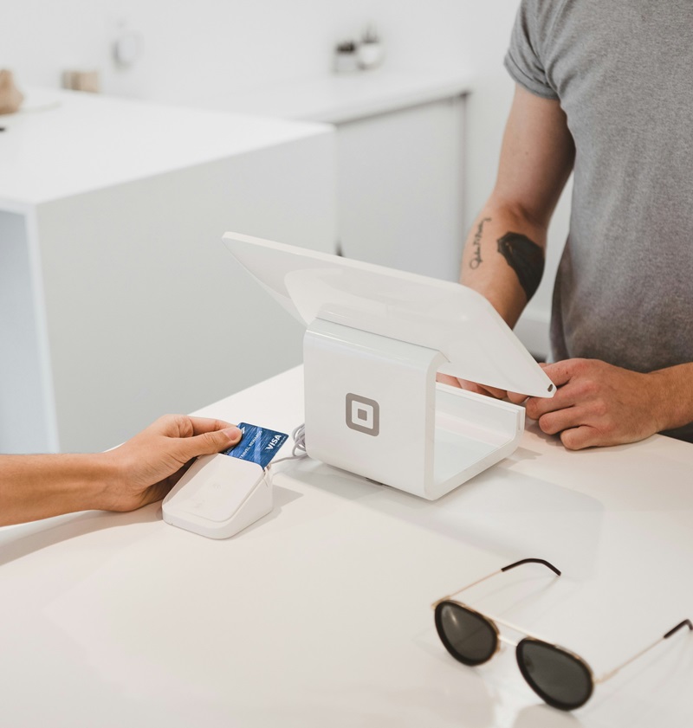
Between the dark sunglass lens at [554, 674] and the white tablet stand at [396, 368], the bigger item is the white tablet stand.
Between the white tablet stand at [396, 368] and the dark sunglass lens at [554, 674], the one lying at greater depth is the white tablet stand.
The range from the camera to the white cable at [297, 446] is 1.33 m.
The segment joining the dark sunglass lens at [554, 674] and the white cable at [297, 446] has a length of 0.39 m.
